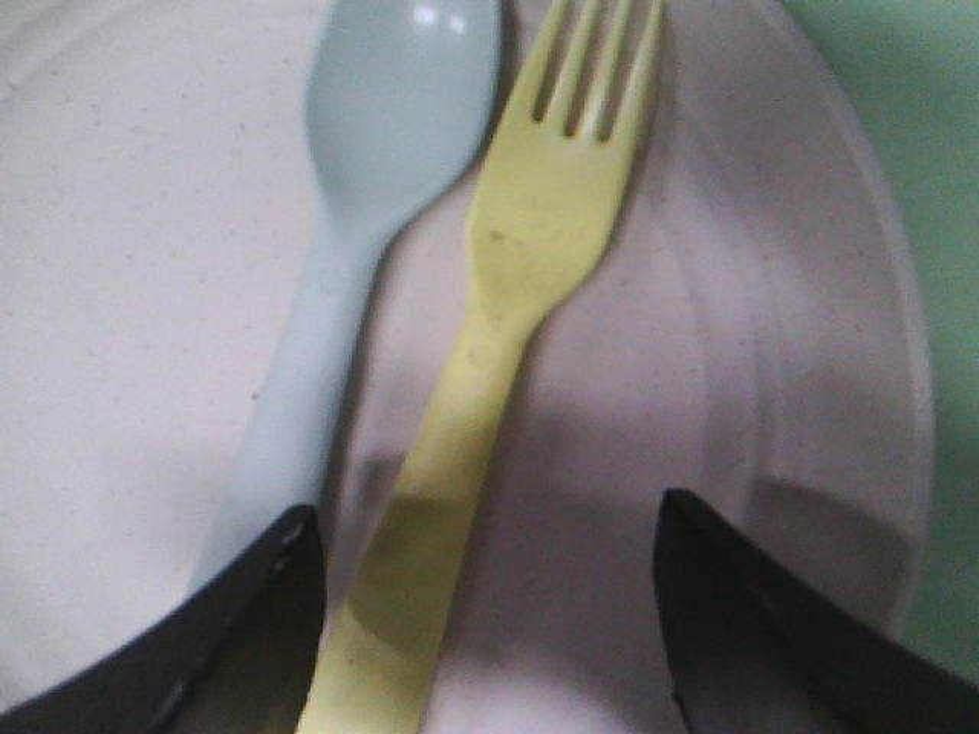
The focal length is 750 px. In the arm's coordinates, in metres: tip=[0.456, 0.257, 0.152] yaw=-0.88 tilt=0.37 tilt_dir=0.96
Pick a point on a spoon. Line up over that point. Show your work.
Spoon: pixel (403, 80)
Where the gripper would land: (514, 526)
Offset right in the picture ≈ -0.017 m
Offset up in the picture ≈ 0.077 m
Picture right, in the arm's axes = (cos(yaw), sin(yaw)) = (cos(-0.88), sin(-0.88)) = (0.637, -0.771)
Picture up, in the arm's axes = (-sin(yaw), cos(yaw)) = (0.771, 0.637)
Move = offset right × picture right + offset up × picture up = -0.017 × (0.637, -0.771) + 0.077 × (0.771, 0.637) = (0.049, 0.062) m
Target = tip + move = (0.456, 0.257) + (0.049, 0.062) = (0.505, 0.319) m
Length of the move = √(0.049² + 0.062²) = 0.079 m
Lined up already (within 0.02 m)? 0.079 ≥ 0.02, so no
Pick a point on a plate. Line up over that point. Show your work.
Plate: pixel (739, 358)
Where the gripper would land: (514, 526)
Offset right in the picture ≈ 0.040 m
Offset up in the picture ≈ 0.029 m
Picture right, in the arm's axes = (cos(yaw), sin(yaw)) = (cos(-0.88), sin(-0.88)) = (0.637, -0.771)
Picture up, in the arm's axes = (-sin(yaw), cos(yaw)) = (0.771, 0.637)
Move = offset right × picture right + offset up × picture up = 0.040 × (0.637, -0.771) + 0.029 × (0.771, 0.637) = (0.048, -0.012) m
Target = tip + move = (0.456, 0.257) + (0.048, -0.012) = (0.504, 0.245) m
Length of the move = √(0.048² + (-0.012)²) = 0.049 m
Lined up already (within 0.02 m)? 0.049 ≥ 0.02, so no
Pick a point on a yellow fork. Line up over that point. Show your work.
Yellow fork: pixel (559, 156)
Where the gripper would land: (514, 526)
Offset right in the picture ≈ 0.010 m
Offset up in the picture ≈ 0.063 m
Picture right, in the arm's axes = (cos(yaw), sin(yaw)) = (cos(-0.88), sin(-0.88)) = (0.637, -0.771)
Picture up, in the arm's axes = (-sin(yaw), cos(yaw)) = (0.771, 0.637)
Move = offset right × picture right + offset up × picture up = 0.010 × (0.637, -0.771) + 0.063 × (0.771, 0.637) = (0.055, 0.032) m
Target = tip + move = (0.456, 0.257) + (0.055, 0.032) = (0.511, 0.289) m
Length of the move = √(0.055² + 0.032²) = 0.064 m
Lined up already (within 0.02 m)? 0.064 ≥ 0.02, so no
